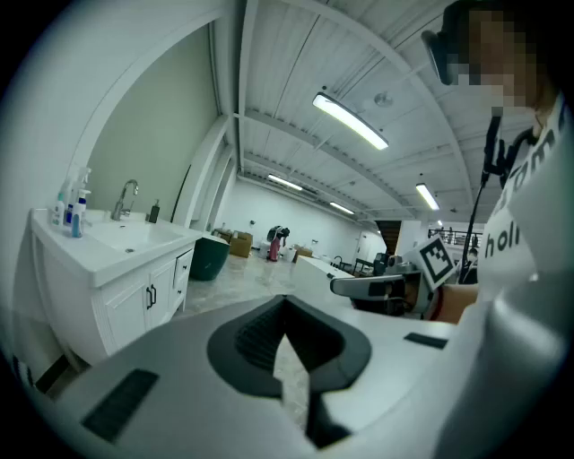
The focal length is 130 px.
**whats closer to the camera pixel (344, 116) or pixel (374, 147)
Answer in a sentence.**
It's pixel (344, 116).

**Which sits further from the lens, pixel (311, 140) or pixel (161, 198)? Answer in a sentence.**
Pixel (311, 140) is more distant.

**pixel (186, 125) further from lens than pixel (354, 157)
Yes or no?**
no

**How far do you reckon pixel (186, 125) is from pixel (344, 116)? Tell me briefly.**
About 1.79 m, straight-line.

